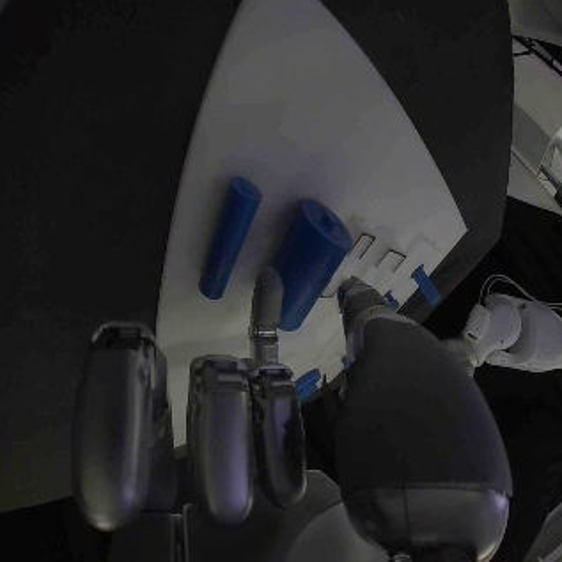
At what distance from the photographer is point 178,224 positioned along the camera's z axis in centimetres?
10.1

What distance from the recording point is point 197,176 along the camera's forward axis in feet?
0.305

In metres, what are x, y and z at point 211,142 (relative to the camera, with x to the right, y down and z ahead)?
(-0.027, -0.043, 0.087)

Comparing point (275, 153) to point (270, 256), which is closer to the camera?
point (275, 153)

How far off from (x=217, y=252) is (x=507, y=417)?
129.7 cm

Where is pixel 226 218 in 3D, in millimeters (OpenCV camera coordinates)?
(-23, -21, 98)

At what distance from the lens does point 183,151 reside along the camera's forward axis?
0.287ft

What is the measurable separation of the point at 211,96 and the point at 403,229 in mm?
186

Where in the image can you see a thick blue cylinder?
(311,261)

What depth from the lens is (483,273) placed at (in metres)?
0.962

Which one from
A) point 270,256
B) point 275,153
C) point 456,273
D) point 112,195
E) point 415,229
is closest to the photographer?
point 112,195

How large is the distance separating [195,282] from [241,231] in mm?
42

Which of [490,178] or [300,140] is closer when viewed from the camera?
[300,140]

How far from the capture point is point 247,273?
14.3 centimetres

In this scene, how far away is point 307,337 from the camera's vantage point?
0.249 meters

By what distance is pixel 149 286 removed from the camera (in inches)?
4.62

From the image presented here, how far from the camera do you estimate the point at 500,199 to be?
315 millimetres

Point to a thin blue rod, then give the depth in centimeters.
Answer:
(231, 233), 10.0 centimeters

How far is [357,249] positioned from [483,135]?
17.1 centimetres
